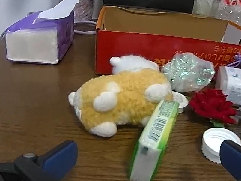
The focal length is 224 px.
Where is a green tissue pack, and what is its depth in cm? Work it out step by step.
Position in the image: (155, 137)
Opposite edges: (140, 134), (167, 144)
Size in the image = √((167 − 140)² + (144 − 134)²) = 29 px
Real size ≈ 2.1 cm
Depth = focal length × real size / size in the image = 224 × 2.1 / 29 = 16.2 cm
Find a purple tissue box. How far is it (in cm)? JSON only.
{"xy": [40, 39], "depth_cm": 32.6}
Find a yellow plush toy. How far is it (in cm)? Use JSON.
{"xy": [120, 98], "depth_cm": 21.1}
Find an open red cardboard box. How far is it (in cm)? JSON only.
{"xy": [180, 48], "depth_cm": 33.0}
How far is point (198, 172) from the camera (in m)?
0.20
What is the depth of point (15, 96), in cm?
25.9
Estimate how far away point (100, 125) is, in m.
0.21
